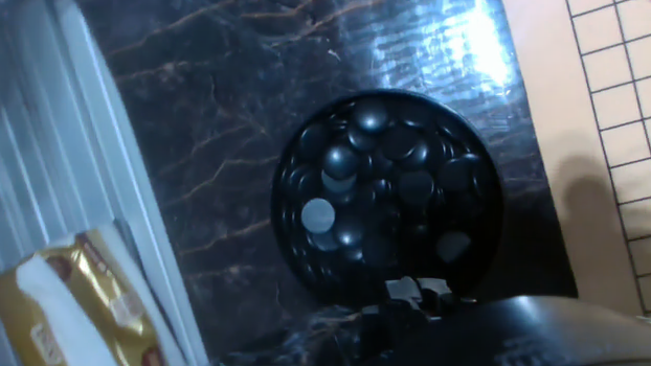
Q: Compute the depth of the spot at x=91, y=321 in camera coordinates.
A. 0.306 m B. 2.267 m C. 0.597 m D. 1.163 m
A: A. 0.306 m
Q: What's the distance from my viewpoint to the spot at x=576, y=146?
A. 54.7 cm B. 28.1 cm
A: B. 28.1 cm
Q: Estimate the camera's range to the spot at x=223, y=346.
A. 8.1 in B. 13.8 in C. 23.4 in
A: B. 13.8 in
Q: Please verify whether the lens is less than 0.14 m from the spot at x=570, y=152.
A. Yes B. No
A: B. No
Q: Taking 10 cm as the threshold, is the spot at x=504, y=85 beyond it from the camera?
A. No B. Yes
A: B. Yes
